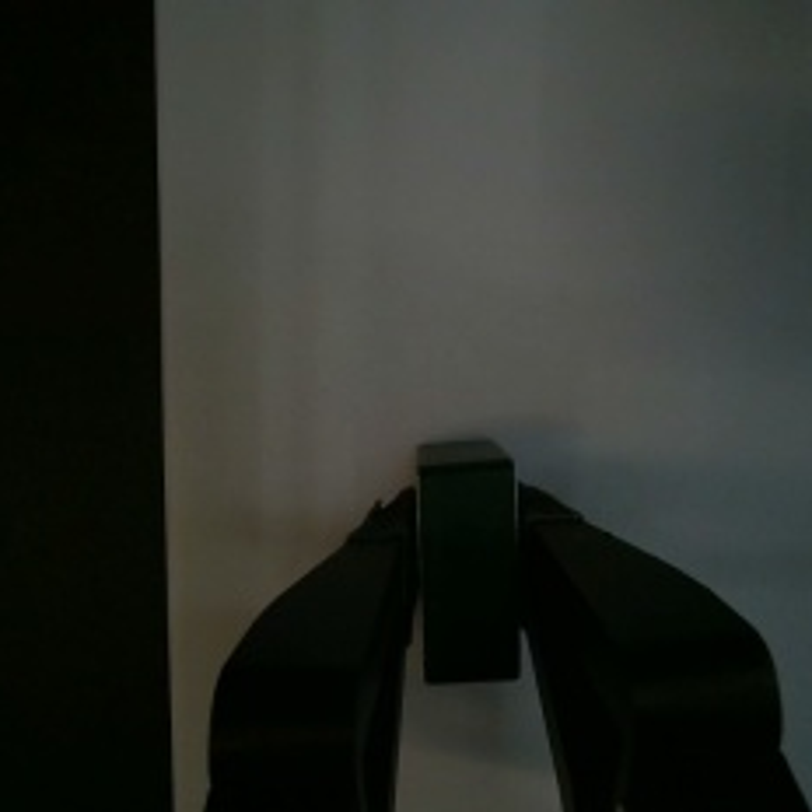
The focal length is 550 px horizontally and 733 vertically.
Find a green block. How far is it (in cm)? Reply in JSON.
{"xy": [467, 491], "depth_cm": 12.0}
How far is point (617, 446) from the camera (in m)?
0.16
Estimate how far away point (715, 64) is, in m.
0.15
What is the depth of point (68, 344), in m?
0.15
